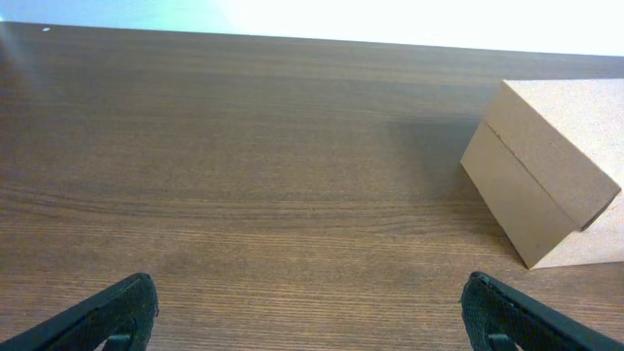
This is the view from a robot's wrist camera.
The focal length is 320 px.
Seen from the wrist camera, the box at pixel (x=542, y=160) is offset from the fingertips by 17.6 cm to the right.
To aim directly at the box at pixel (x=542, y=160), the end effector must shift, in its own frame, down.
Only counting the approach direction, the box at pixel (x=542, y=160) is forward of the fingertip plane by 15.1 cm.
